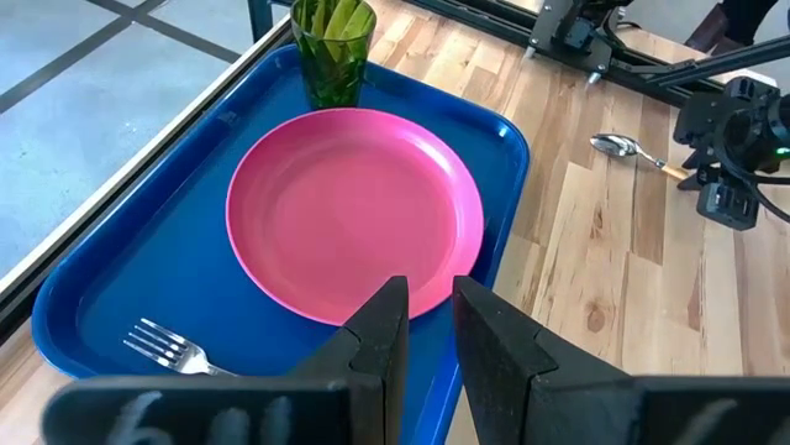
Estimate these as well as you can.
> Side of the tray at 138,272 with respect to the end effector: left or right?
In the photo, the tray at 138,272 is found to the left of the gripper.
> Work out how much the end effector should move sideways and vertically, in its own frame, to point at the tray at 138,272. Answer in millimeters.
The alignment correction needed for the tray at 138,272 in the tool frame is 249 millimeters to the left and 109 millimeters down.
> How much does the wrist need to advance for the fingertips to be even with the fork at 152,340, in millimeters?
The approach-axis offset between the TCP and the fork at 152,340 is 186 millimeters.
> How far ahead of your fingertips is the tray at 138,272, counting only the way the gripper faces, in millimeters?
Along where the gripper points, the separation between its tips and the tray at 138,272 is 231 millimeters.
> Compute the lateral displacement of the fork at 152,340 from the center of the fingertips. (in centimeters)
Taken left-right from the claw, the fork at 152,340 is located 21.9 centimeters to the left.
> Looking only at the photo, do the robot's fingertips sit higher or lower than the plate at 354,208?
The robot's fingertips are lower in the photo.
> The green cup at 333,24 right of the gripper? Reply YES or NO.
NO
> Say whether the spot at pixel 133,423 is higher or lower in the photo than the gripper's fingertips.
The spot at pixel 133,423 is lower in the photo.
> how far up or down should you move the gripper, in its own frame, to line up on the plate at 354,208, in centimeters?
In the gripper frame, the vertical correction needed to align with the plate at 354,208 is 7.2 centimeters down.
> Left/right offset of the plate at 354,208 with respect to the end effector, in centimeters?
The TCP must translate sideways to align with the plate at 354,208, by 5.7 centimeters to the left.
